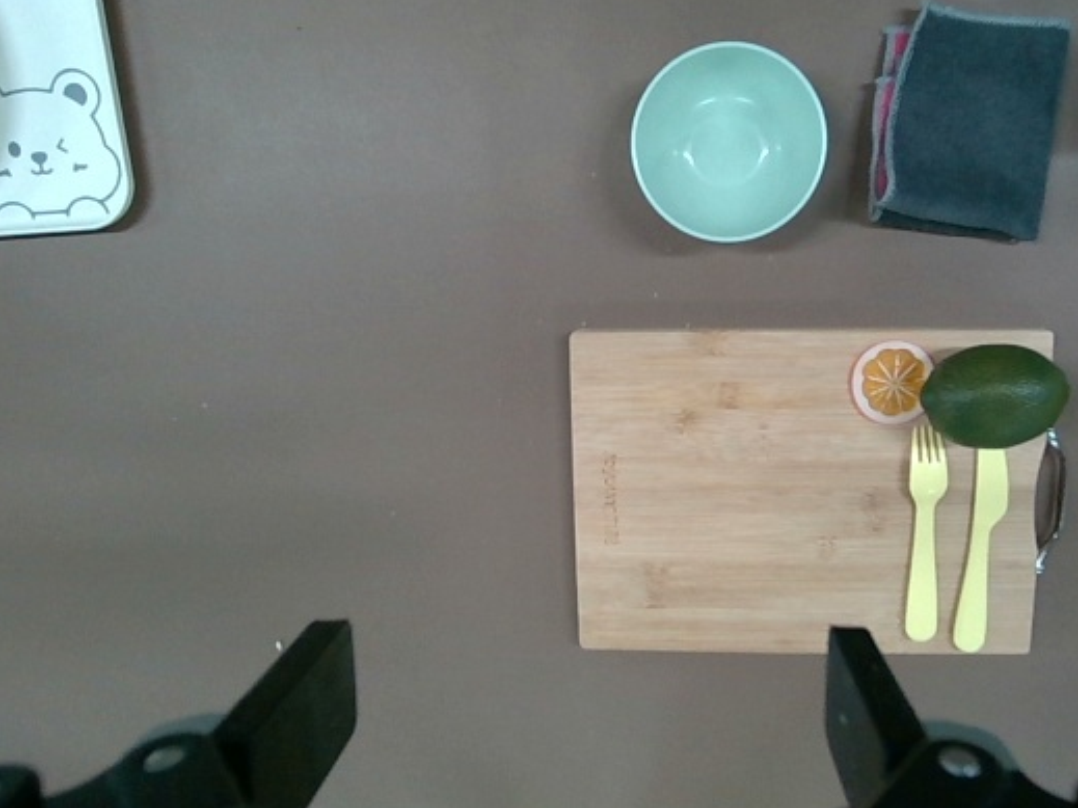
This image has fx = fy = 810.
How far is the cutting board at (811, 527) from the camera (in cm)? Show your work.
True size ~ 23.8 cm
Opposite edges: (811, 331), (811, 653)
Size in pixels = 653 - 331 = 322 px
Depth = focal length * true size / size in pixels = 810 * 23.8 / 322 = 59.9 cm
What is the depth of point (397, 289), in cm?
57.7
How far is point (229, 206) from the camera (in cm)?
57.5
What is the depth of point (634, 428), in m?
0.57
